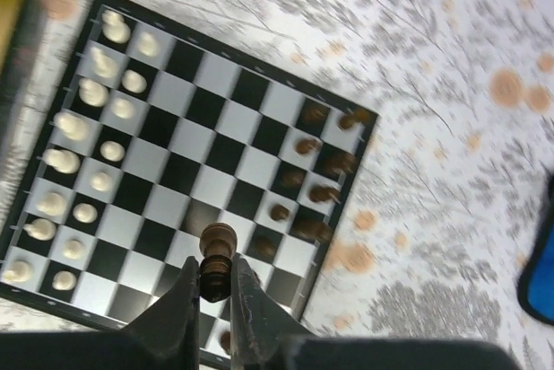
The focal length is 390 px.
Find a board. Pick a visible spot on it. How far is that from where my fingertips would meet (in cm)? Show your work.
Where the fingertips would meet: at (218, 267), depth ~ 14.9 cm
Board: at (218, 125), depth ~ 34.9 cm
Forward = object depth - fingertip depth = 34.9 - 14.9 = 20.0 cm
Right of the fingertips ~ -0.1 cm
Down from the fingertips ~ -10.3 cm
Straight-line distance = sqrt(forward**2 + right**2 + down**2) = sqrt(20.0**2 + (-0.1)**2 + (-10.3)**2) = 22.5 cm
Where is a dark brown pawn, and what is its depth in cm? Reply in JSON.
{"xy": [279, 213], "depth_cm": 35.2}
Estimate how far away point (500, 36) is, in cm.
40.0
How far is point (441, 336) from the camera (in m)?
0.41
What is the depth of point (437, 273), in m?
0.40
